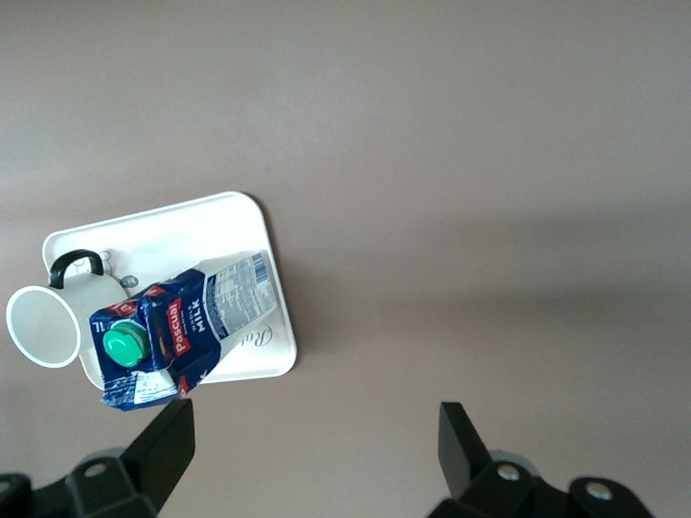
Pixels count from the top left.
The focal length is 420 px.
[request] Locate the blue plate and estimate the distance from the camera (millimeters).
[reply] This photo doesn't show any blue plate.
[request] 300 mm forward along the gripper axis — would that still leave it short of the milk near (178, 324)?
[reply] Nope.
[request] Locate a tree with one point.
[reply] There isn't a tree in this view.
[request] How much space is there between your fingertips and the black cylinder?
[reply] This image doesn't seem to have a black cylinder in it.
